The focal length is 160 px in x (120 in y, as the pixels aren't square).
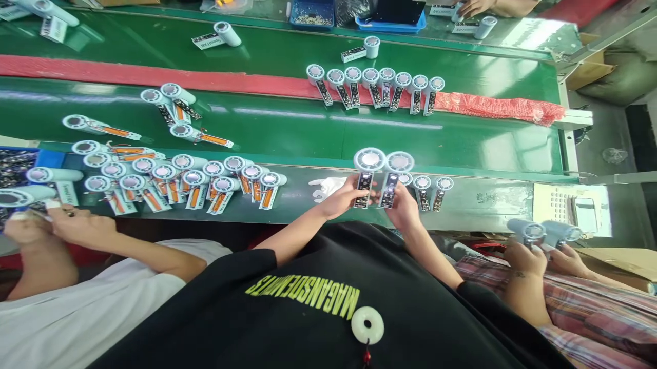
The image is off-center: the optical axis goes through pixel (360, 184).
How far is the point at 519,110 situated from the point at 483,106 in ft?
0.506

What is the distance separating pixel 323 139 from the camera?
22.60 inches

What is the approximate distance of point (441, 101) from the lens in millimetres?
617

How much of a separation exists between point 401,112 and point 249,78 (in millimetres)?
566

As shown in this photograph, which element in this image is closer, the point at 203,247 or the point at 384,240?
the point at 384,240

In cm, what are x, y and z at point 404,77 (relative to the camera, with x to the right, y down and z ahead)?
(14.9, -48.2, 54.9)

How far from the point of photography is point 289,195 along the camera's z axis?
54.4 cm

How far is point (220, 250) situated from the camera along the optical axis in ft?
2.102

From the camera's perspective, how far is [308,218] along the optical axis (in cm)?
29.6

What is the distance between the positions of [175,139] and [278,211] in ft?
1.516

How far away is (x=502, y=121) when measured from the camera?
0.677 meters

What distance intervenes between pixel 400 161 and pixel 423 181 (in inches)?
9.29

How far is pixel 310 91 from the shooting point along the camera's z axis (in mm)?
574

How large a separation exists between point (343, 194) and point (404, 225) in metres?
0.145

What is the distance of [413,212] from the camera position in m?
0.308

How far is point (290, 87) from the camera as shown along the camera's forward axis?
567mm

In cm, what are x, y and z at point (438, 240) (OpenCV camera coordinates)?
(50.5, 48.9, 104.8)

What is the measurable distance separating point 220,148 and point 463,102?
36.41 inches

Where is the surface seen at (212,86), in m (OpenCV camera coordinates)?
(-0.513, -0.444, 0.553)
